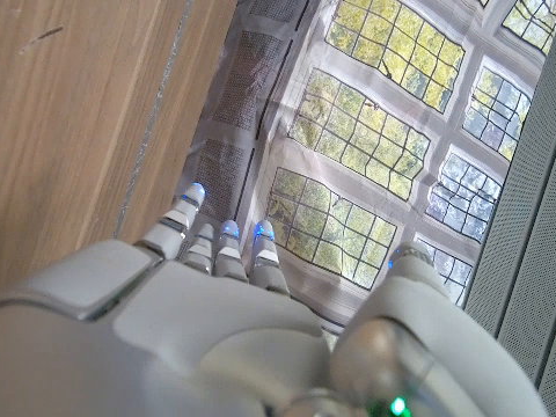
Calculate the distance from the surface at x=396, y=224 to the surface at x=509, y=227. Use a full sentence. The estimated distance from the surface at x=509, y=227 to the surface at x=396, y=224 is 1078 millimetres.
between the surface at x=509, y=227 and the surface at x=396, y=224 which is further from camera
Use a full sentence. Given the surface at x=509, y=227 and the surface at x=396, y=224, the farther one from the lens is the surface at x=509, y=227.
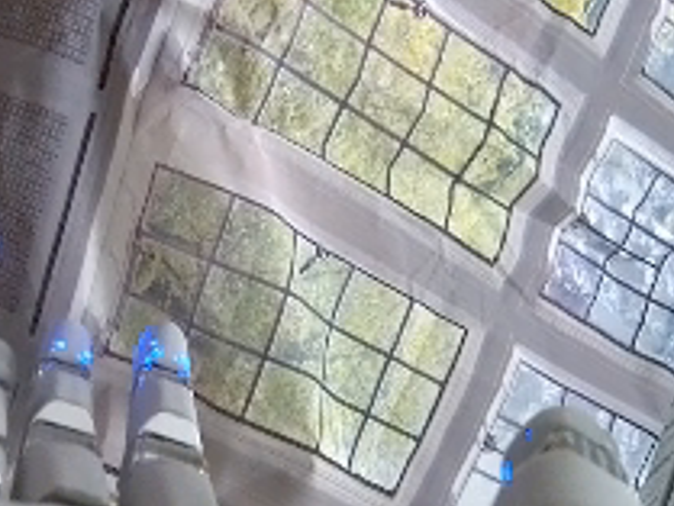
Calculate the distance from the surface at x=288, y=307 to the surface at x=198, y=223. Use a full sentence. The estimated distance from the surface at x=198, y=223 to the surface at x=288, y=307 is 100 millimetres.
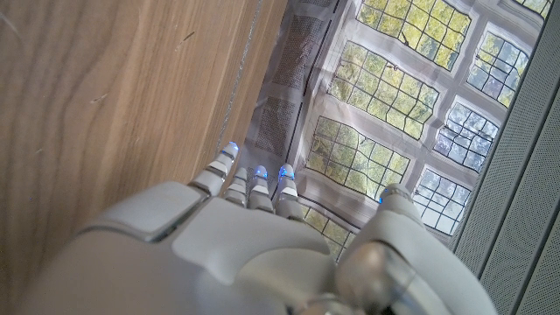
Calculate the distance from the surface at x=499, y=298 to the surface at x=96, y=105. Use a full sentence. The estimated distance from the surface at x=96, y=105 to the surface at x=499, y=298 is 1758 millimetres.
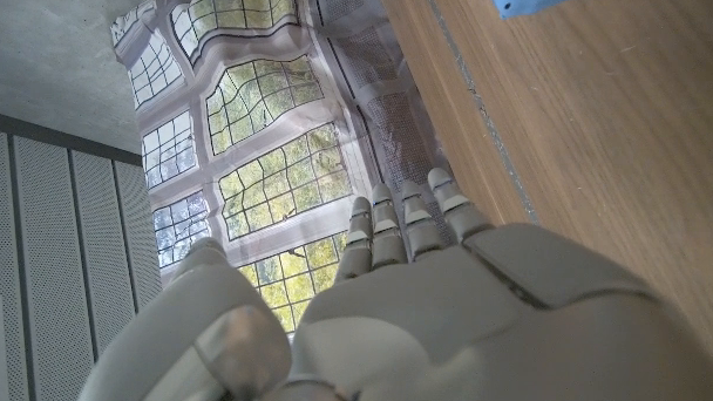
Calculate the distance from the surface at x=467, y=18 to the surface at x=202, y=217. Use a full sentence. The estimated distance from the surface at x=202, y=217 to the surface at x=467, y=18 is 697 millimetres.
